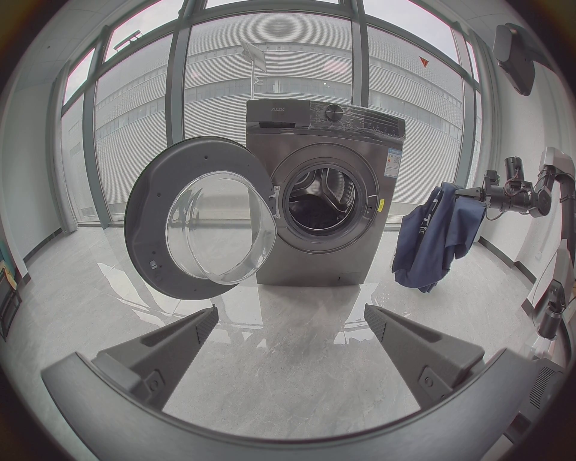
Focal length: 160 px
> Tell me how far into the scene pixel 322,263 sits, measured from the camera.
71.9 cm
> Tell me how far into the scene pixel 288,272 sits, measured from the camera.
75.1 cm
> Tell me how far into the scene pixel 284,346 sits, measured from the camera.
52.4 cm
